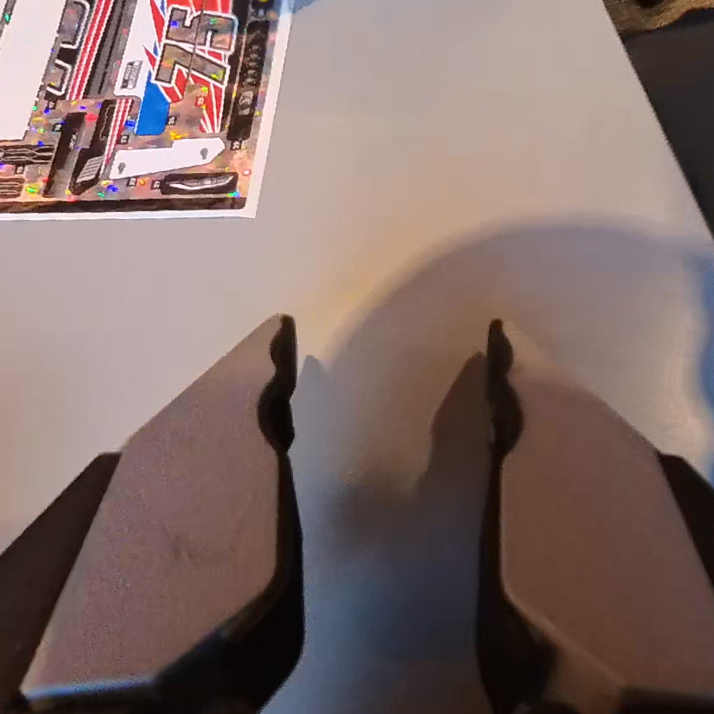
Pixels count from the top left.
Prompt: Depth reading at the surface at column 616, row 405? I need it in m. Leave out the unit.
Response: 0.151

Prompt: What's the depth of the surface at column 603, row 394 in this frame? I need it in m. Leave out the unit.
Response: 0.153

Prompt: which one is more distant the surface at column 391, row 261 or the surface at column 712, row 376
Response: surface at column 391, row 261

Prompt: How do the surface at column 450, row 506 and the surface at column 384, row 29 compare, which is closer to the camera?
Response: surface at column 450, row 506

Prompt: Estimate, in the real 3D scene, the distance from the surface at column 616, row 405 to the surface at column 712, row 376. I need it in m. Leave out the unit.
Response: 0.024

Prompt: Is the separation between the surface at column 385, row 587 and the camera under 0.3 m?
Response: yes

